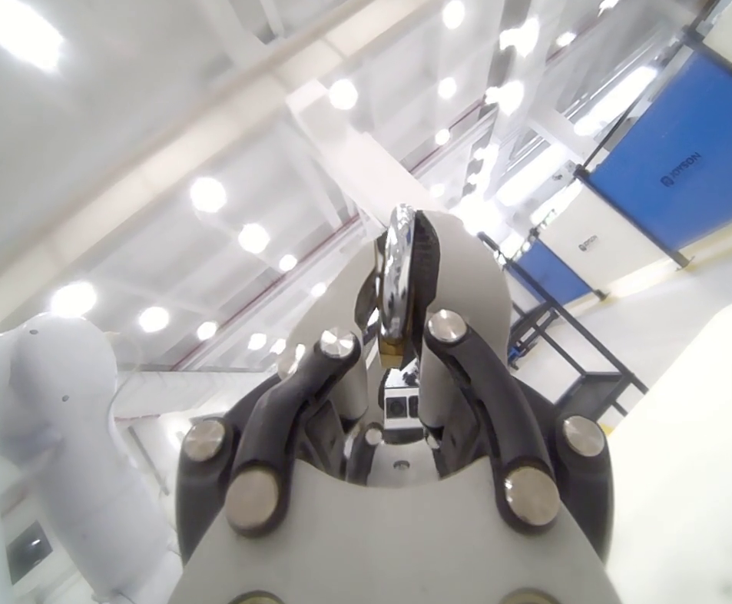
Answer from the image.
Of the surface at (114, 92) and the surface at (287, 288), which lies nearer to the camera? Answer in a sentence.

Of the surface at (287, 288) and the surface at (114, 92), the one nearer the lens is the surface at (114, 92).

How far from the camera would you say the surface at (617, 94) is? Answer in a sentence.

The surface at (617, 94) appears at a camera distance of 4.60 m.

camera to the surface at (28, 202) distance pls
Answer in a sentence.

Seen from the camera, the surface at (28, 202) lies at a depth of 2.75 m.

Quick one: how much further out is the surface at (620, 12) than the surface at (24, 195)? Answer in a sentence.

The additional distance from the camera to the surface at (620, 12), beyond the surface at (24, 195), is 1.37 m.

Depth estimate for the surface at (205, 297), please. Answer in a sentence.

The distance from the camera to the surface at (205, 297) is 4.55 m.

What's the 3D distance the surface at (28, 202) to the surface at (205, 297)? Answer in a sentence.

As the crow flies, the surface at (28, 202) to the surface at (205, 297) is 2.00 m.

